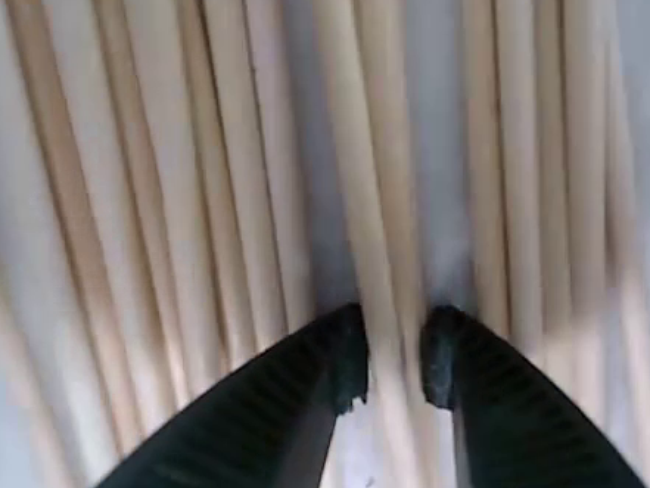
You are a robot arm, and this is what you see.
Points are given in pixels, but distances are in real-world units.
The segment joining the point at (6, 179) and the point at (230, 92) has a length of 4.1 cm.
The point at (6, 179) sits 12.0 cm from the camera.
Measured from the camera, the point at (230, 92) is 11.5 cm away.
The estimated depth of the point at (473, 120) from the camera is 11.6 cm.
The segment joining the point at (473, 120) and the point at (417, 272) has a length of 3.1 cm.
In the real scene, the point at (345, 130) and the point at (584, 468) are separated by 6.5 cm, point to point.
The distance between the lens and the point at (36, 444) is 14.1 cm.
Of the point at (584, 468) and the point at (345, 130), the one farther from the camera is the point at (345, 130).
